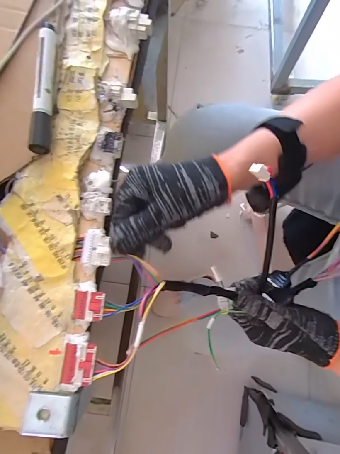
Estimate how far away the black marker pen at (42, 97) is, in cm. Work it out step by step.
Opposite edges: (49, 24), (39, 155)
Real size across the line of sight ≈ 12.4 cm
Size in the image = √((49 - 39)² + (155 - 24)²) = 131 px
Focal length ≈ 280 px
Distance from the camera = focal length · real size / size in the image = 280 · 12.4 / 131 = 26.5 cm
